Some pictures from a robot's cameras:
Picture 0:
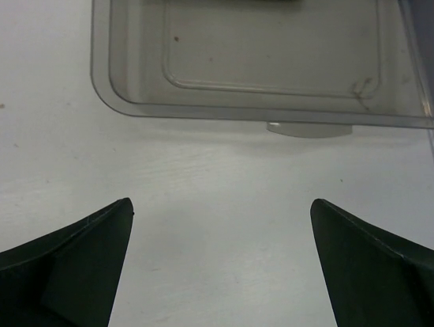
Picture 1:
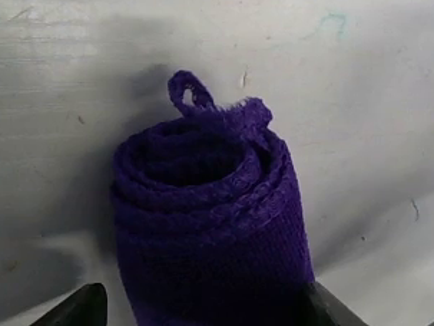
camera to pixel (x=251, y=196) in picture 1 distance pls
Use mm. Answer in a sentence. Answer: The estimated depth of pixel (x=251, y=196) in picture 1 from the camera is 117 mm.
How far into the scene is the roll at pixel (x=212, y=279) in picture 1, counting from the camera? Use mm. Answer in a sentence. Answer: From where the picture was taken, the roll at pixel (x=212, y=279) in picture 1 is about 120 mm away.
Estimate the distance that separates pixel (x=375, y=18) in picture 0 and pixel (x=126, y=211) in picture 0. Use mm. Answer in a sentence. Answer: The straight-line distance between pixel (x=375, y=18) in picture 0 and pixel (x=126, y=211) in picture 0 is 456 mm.
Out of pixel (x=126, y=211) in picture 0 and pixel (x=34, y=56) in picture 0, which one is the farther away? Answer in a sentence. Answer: Comparing pixel (x=34, y=56) in picture 0 and pixel (x=126, y=211) in picture 0, the more distant object is pixel (x=34, y=56) in picture 0.
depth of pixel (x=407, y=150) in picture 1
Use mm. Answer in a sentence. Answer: Pixel (x=407, y=150) in picture 1 appears at a camera distance of 248 mm.
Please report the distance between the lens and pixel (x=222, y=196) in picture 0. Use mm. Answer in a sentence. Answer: Looking through the camera, pixel (x=222, y=196) in picture 0 is about 381 mm away.
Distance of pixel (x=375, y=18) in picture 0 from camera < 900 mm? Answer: Yes.
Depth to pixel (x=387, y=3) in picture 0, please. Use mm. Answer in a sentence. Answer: Pixel (x=387, y=3) in picture 0 lies at roughly 439 mm from the camera.
